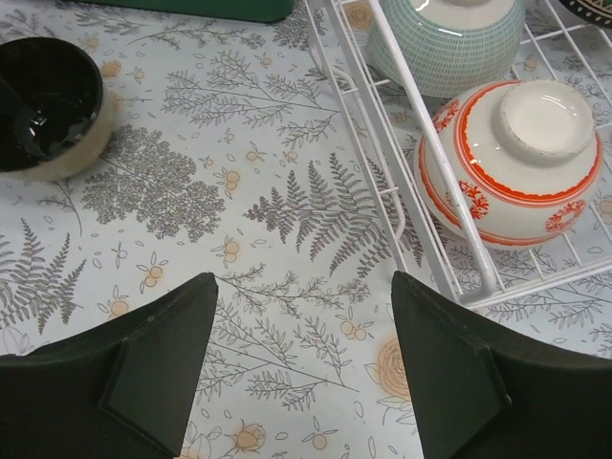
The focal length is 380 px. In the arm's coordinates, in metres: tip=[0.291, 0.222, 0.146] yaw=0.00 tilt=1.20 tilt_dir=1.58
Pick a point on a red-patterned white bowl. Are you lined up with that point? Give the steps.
Red-patterned white bowl: pixel (521, 141)
Spot straight below the gripper: (312, 318)
Gap right in the image ≈ 0.111 m
Gap up in the image ≈ 0.077 m
Image right, in the arm's axes = (cos(yaw), sin(yaw)) = (cos(0.00), sin(0.00)) = (1.000, 0.000)
Image up, in the arm's axes = (-sin(yaw), cos(yaw)) = (0.000, 1.000)
Move = gap right × image right + gap up × image up = 0.111 × (1.000, 0.000) + 0.077 × (0.000, 1.000) = (0.111, 0.077) m
New position = tip + move = (0.291, 0.222) + (0.111, 0.077) = (0.402, 0.299) m
Distance to move = √(0.111² + 0.077²) = 0.135 m
Lined up (within 0.02 m)? 0.135 ≥ 0.02, so no
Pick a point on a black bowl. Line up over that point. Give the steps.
Black bowl: pixel (54, 76)
Spot straight below the gripper: (312, 318)
Gap right in the image ≈ -0.205 m
Gap up in the image ≈ 0.186 m
Image right, in the arm's axes = (cos(yaw), sin(yaw)) = (cos(0.00), sin(0.00)) = (1.000, 0.000)
Image up, in the arm's axes = (-sin(yaw), cos(yaw)) = (0.000, 1.000)
Move = gap right × image right + gap up × image up = -0.205 × (1.000, 0.000) + 0.186 × (0.000, 1.000) = (-0.205, 0.186) m
New position = tip + move = (0.291, 0.222) + (-0.205, 0.186) = (0.086, 0.408) m
Distance to move = √((-0.205)² + 0.186²) = 0.277 m
Lined up already (within 0.02 m)? 0.277 ≥ 0.02, so no
